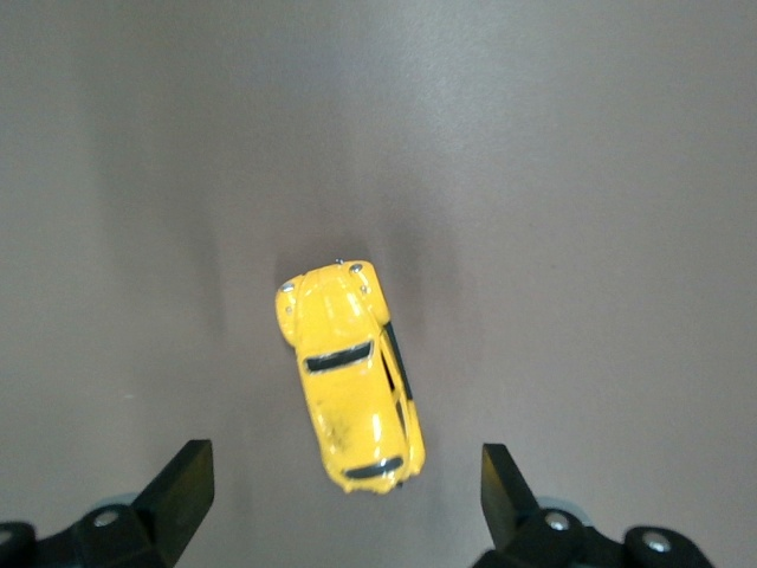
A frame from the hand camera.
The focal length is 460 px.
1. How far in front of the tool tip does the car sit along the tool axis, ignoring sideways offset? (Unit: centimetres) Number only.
2.6
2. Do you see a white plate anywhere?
nope
